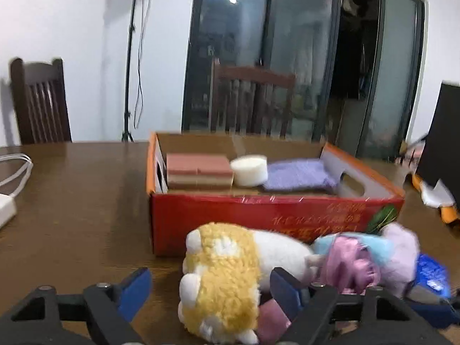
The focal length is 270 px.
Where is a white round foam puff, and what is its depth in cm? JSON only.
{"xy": [250, 169], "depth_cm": 39.6}
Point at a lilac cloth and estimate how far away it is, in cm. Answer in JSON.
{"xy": [292, 174], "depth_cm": 41.5}
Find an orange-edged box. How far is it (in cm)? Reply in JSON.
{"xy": [367, 201], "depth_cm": 26.9}
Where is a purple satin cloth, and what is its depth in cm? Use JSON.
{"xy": [349, 268], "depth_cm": 17.7}
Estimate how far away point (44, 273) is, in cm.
21.3
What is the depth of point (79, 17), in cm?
93.8
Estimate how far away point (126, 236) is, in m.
0.280
